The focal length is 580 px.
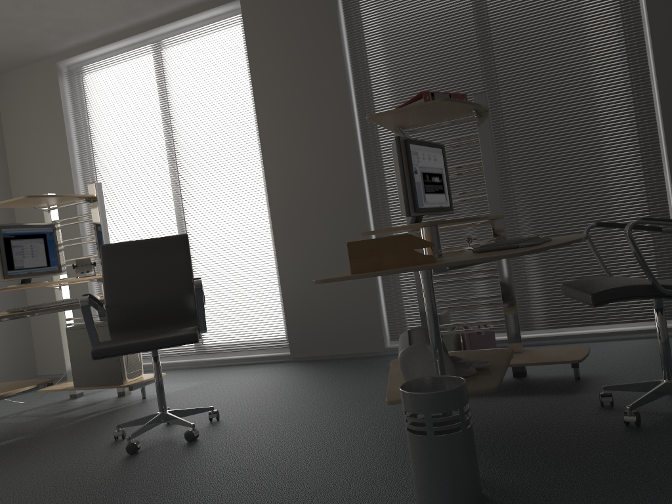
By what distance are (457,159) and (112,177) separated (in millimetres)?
3156

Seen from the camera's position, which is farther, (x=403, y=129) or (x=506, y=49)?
(x=506, y=49)

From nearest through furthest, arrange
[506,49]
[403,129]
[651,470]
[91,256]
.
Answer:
[651,470] < [403,129] < [506,49] < [91,256]

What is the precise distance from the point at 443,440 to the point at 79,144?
16.3 ft

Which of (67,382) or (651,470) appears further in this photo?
(67,382)

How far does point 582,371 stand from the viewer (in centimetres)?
311

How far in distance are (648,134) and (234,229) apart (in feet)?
10.2

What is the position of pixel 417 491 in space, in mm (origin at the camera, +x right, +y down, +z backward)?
(251, 737, -1788)

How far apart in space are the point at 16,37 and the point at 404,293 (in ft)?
12.8

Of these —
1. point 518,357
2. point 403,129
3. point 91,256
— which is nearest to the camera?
point 518,357

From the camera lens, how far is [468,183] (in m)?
4.13

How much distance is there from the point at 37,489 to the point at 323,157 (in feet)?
9.47

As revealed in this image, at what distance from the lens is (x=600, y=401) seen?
249 cm

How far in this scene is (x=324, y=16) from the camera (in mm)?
4392

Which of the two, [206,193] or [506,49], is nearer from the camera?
[506,49]

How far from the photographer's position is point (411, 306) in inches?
171

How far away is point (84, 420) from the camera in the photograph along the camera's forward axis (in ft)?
11.9

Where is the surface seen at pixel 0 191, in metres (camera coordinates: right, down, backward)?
(-3.23, -0.58, -5.60)

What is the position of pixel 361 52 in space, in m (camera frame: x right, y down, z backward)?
(0.19, -1.50, -4.37)

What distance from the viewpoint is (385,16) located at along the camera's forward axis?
4294 millimetres

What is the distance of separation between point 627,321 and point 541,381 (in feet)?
3.79

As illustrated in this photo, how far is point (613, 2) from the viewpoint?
3.73 m

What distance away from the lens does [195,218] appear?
5146 mm
